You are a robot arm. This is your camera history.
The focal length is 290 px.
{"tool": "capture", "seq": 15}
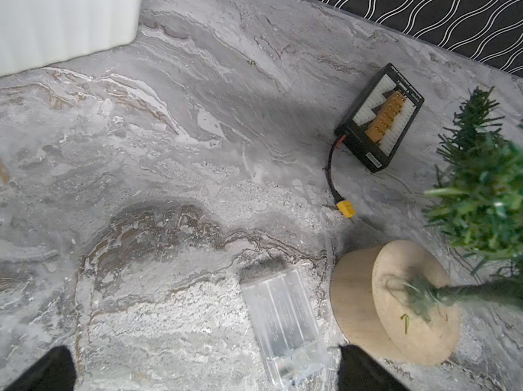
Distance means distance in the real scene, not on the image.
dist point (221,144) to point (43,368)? approx 23.8 cm
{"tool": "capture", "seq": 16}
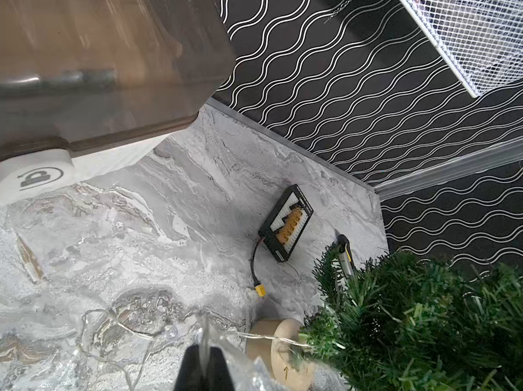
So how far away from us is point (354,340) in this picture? 32.6 cm or so.
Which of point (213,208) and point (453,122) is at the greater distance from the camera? The more distant is point (453,122).
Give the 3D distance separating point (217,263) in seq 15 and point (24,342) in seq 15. Just about 14.9 cm.
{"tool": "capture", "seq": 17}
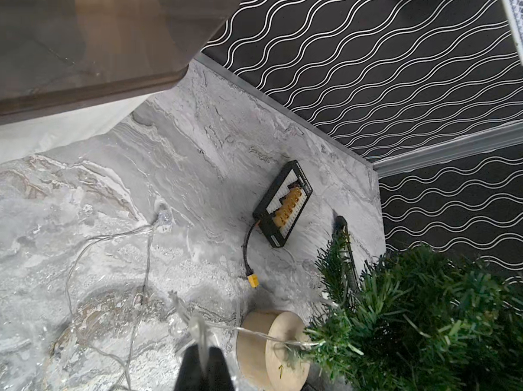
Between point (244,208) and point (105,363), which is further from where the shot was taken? Point (244,208), it's more distant.
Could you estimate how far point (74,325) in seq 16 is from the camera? Close to 27.0 cm.
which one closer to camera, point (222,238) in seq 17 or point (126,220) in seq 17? Point (126,220) in seq 17, I think.
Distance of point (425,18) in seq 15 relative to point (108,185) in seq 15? It's about 57.4 cm.
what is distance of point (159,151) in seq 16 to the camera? About 40.8 cm.
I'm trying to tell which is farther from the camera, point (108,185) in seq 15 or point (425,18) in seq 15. Point (425,18) in seq 15 is deeper.
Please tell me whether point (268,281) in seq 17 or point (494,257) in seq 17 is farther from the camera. The farther one is point (494,257) in seq 17.
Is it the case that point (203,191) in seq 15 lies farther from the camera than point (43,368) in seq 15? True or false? true
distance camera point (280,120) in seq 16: 64.4 cm from the camera.
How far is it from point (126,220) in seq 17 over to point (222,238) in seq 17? Somewhere around 14.0 cm.
